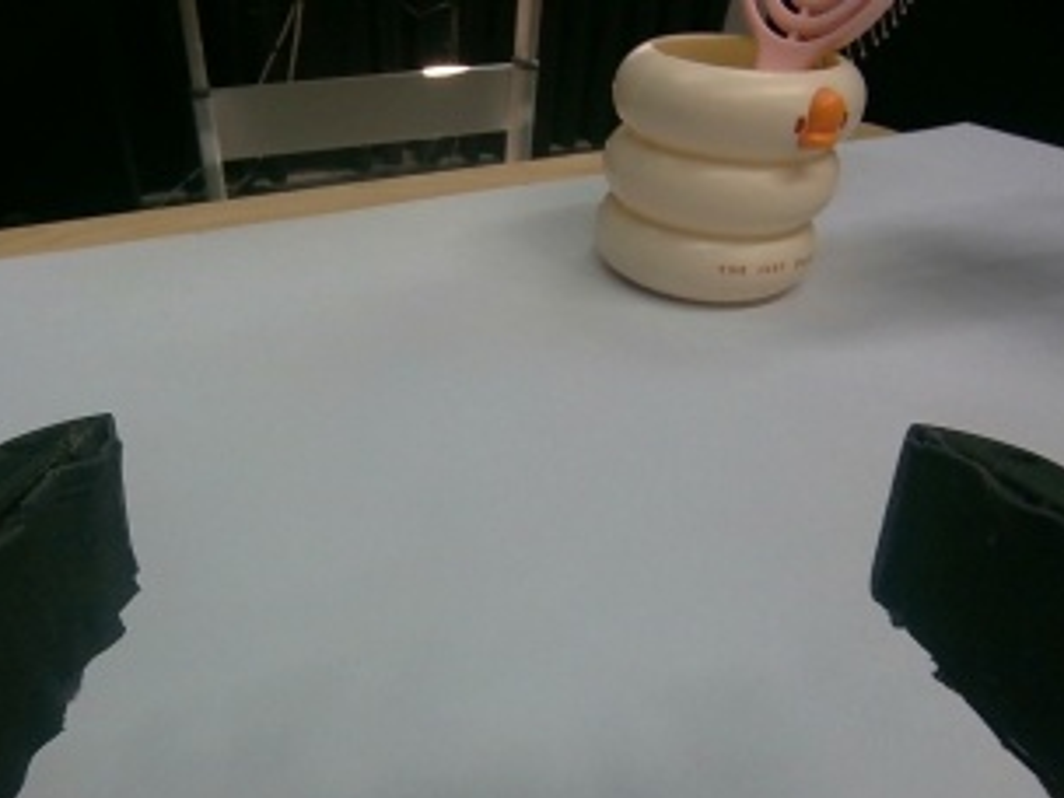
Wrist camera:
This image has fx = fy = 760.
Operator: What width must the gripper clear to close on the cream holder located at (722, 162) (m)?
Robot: 0.095 m
